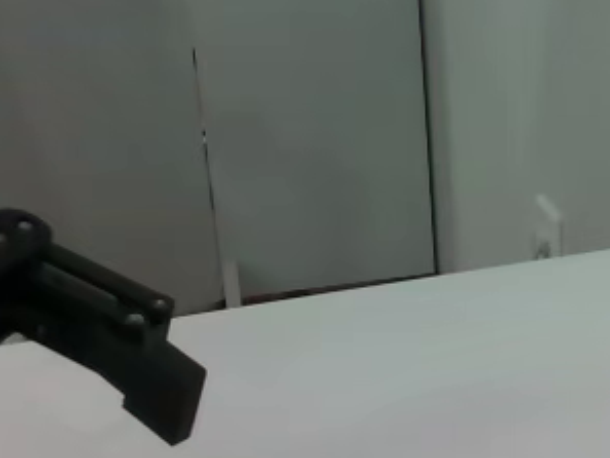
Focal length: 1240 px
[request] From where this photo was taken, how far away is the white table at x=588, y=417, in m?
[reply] Roughly 0.55 meters.
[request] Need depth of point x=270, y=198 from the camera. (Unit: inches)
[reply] 76 inches or so.
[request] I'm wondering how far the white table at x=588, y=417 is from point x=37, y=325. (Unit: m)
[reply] Best guess: 0.29 meters.
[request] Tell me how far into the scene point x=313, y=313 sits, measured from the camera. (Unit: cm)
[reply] 66 centimeters or so.
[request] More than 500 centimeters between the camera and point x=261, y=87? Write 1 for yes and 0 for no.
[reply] 0
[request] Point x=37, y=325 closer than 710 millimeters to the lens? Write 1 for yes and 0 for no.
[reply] 1
